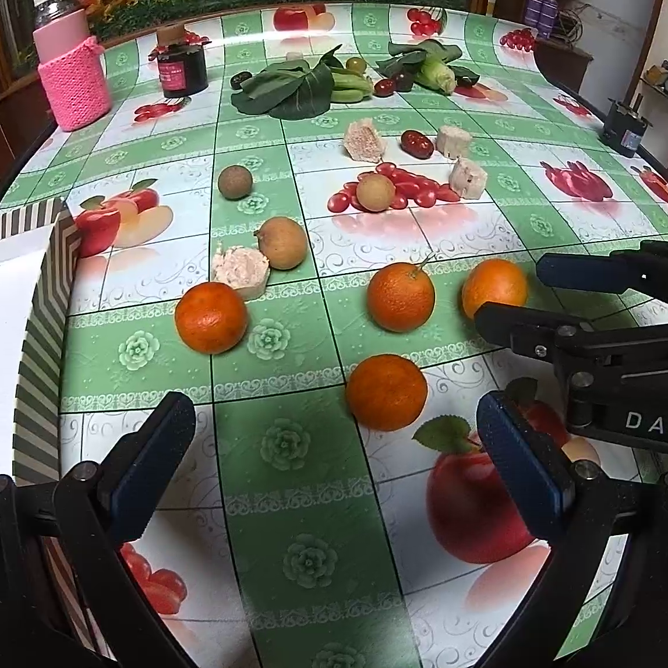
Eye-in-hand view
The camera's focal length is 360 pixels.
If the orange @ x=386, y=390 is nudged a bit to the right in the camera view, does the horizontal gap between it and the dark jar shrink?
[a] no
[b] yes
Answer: a
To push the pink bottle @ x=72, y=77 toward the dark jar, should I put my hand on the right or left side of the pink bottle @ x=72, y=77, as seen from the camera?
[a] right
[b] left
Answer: b
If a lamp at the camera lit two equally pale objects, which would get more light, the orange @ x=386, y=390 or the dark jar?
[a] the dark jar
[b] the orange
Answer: b
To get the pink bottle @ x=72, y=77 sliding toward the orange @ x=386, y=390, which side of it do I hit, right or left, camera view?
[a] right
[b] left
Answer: b
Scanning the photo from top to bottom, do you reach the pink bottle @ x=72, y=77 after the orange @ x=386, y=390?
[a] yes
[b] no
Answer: b
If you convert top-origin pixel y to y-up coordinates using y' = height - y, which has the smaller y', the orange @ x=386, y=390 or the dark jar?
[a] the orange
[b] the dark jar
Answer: a
